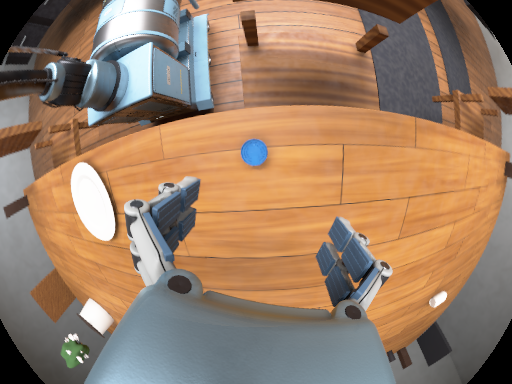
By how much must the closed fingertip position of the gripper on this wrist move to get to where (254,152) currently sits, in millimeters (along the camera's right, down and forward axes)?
(-9, -93, 138)

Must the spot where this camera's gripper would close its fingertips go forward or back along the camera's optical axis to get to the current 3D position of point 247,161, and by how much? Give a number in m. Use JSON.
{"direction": "forward", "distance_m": 0.146}

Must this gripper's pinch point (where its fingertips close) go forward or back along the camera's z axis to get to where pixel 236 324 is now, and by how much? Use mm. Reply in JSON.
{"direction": "back", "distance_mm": 111}

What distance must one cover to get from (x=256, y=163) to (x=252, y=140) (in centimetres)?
4.0

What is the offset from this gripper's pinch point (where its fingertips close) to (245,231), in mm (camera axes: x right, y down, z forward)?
(-28, 55, 203)

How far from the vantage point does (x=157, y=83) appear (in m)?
0.449

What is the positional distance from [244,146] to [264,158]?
0.040 m

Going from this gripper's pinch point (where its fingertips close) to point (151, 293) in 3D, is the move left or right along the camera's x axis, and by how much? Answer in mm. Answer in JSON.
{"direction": "left", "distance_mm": 36}

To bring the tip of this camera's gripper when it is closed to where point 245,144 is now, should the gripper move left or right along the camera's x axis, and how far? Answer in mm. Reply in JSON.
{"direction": "left", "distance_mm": 24}

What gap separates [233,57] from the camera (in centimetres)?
86.1

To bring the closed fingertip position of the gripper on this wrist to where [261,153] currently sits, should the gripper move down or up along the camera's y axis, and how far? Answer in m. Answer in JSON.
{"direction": "up", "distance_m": 0.092}

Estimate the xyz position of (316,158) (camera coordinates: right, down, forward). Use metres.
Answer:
(0.108, -0.060, 0.291)

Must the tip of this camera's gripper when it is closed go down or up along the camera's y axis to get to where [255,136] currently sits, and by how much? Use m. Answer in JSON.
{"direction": "up", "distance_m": 0.122}

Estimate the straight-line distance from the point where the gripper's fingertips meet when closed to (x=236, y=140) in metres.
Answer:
0.190

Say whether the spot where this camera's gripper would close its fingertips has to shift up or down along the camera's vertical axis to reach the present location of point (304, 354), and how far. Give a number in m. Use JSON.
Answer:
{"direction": "down", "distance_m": 0.016}

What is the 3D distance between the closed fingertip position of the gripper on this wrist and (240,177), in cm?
17.7

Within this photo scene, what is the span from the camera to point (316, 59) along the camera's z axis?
455mm

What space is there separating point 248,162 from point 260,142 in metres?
0.040

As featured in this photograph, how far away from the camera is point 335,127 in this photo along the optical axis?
270 millimetres

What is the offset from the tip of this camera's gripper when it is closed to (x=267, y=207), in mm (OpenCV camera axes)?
(15, 3, 182)
